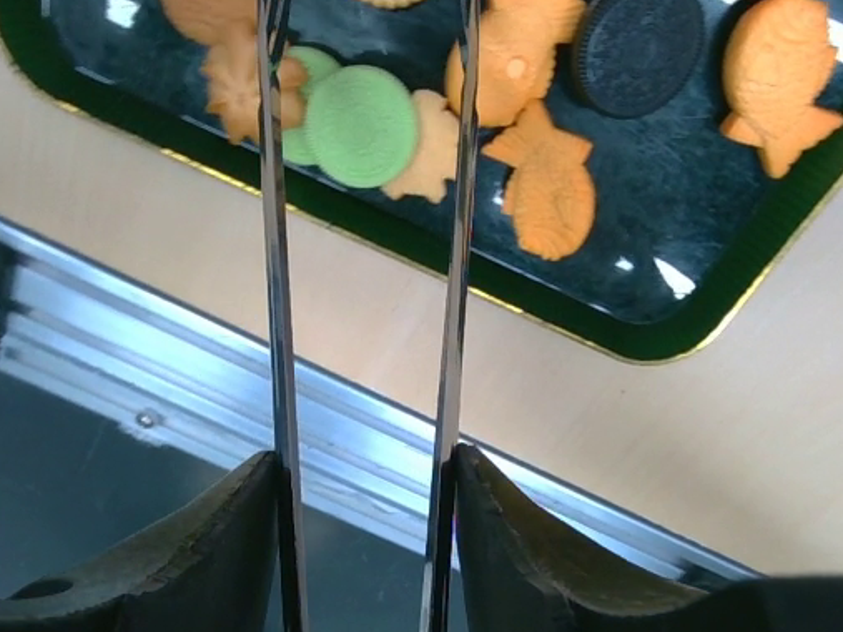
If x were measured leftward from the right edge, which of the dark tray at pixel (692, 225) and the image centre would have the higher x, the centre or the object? the centre
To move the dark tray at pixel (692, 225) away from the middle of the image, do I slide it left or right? right
